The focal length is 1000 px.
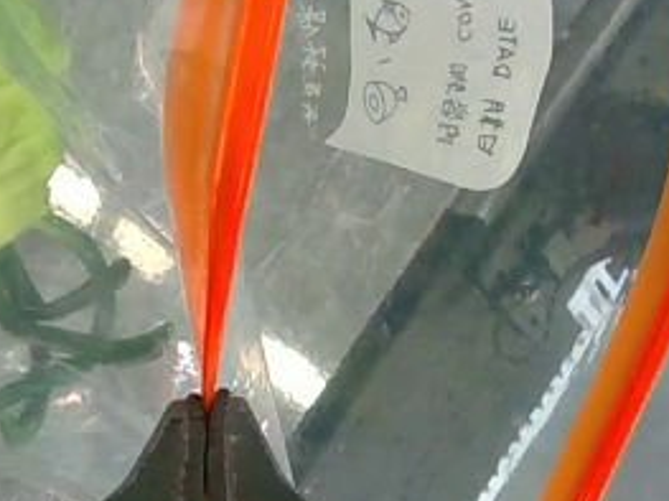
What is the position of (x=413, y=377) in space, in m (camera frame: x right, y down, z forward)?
(0.038, 0.063, 0.495)

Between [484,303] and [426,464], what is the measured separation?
0.087 meters

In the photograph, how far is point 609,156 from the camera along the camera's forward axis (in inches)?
21.14

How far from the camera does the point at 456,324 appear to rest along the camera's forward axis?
1.664ft

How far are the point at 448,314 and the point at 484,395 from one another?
0.057 meters

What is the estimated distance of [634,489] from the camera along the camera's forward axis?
63.7cm

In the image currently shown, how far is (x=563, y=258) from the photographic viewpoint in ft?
1.796

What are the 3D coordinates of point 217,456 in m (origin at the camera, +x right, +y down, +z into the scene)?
(-0.014, 0.025, 0.119)

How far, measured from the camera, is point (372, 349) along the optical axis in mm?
476

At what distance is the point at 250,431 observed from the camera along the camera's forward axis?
0.433 ft

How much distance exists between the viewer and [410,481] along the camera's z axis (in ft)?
1.667

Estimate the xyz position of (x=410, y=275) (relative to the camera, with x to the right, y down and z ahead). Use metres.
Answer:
(0.035, 0.012, 0.482)

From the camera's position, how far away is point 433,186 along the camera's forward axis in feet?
1.572

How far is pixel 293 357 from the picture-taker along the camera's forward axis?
0.446m
